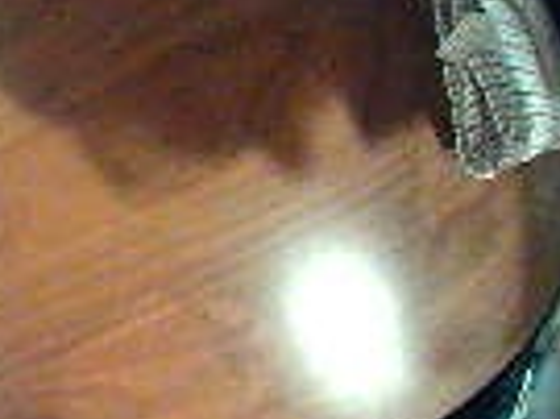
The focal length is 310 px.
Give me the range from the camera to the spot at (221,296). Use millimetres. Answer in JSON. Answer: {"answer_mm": 117}
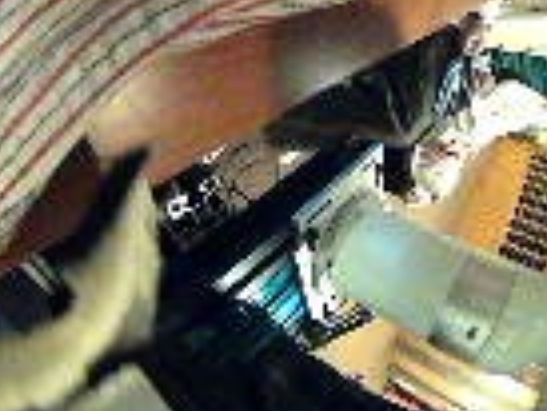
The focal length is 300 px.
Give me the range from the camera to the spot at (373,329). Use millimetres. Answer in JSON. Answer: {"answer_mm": 3246}
